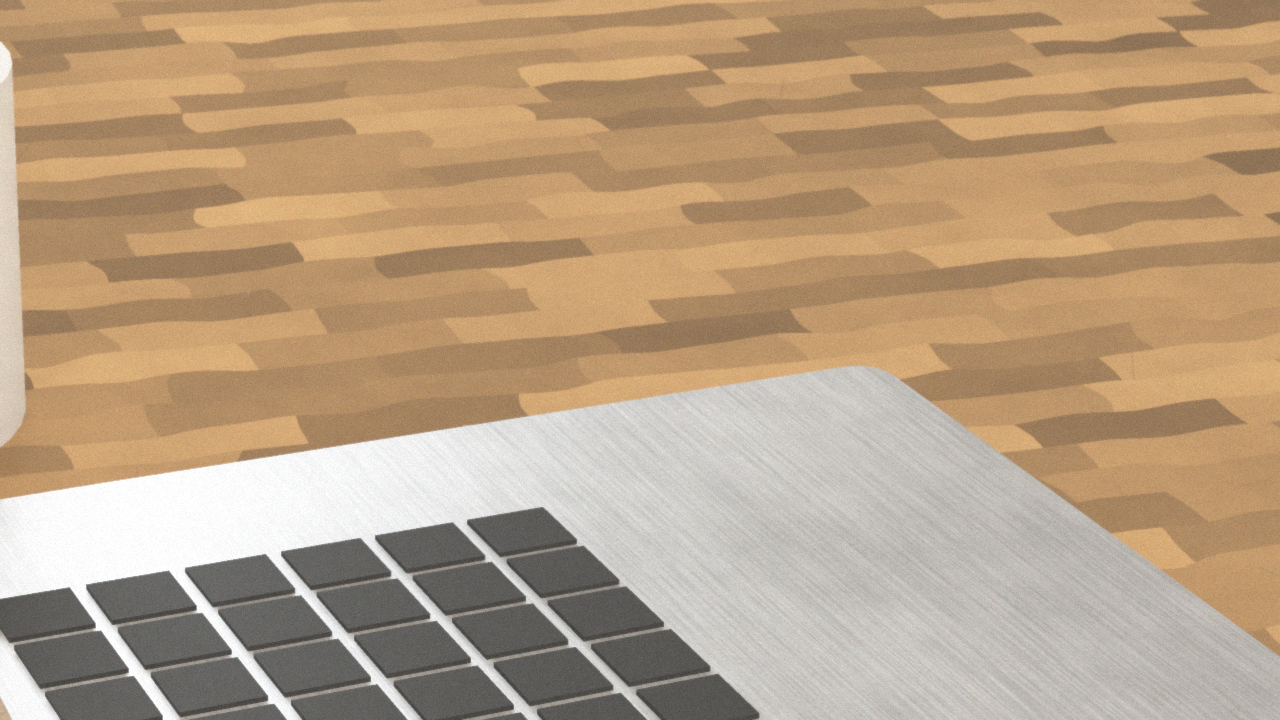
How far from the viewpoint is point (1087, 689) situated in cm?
62.0

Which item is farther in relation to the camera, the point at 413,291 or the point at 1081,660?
the point at 413,291

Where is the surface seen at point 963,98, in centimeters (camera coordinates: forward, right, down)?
(97.3, 9.0, -7.3)

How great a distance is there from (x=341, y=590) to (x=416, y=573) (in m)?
0.017

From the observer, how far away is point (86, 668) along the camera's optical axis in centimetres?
61.4

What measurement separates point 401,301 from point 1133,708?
0.850 ft

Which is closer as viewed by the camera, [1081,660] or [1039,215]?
[1081,660]

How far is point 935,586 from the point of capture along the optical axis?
65.7 centimetres

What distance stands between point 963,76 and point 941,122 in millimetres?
43

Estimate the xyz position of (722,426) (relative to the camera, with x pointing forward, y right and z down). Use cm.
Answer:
(72.4, 1.7, 1.4)

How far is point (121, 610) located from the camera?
63.5cm

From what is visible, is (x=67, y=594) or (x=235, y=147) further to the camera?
(x=235, y=147)

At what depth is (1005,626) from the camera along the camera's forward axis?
642 mm

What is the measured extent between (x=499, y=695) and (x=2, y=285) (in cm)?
17.3

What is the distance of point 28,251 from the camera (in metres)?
0.840

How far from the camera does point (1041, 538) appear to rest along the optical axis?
67.8 cm

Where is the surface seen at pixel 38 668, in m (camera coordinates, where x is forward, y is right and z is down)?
(0.613, -0.105, 0.054)

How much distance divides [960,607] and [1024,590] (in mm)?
15

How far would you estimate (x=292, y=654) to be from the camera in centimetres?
62.1

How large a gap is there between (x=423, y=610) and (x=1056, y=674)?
0.115m

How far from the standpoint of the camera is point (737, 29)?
1028 millimetres

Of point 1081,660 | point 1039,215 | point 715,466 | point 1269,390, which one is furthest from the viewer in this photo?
point 1039,215

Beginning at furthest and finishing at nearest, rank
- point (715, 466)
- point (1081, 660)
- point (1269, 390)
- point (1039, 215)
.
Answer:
point (1039, 215), point (1269, 390), point (715, 466), point (1081, 660)
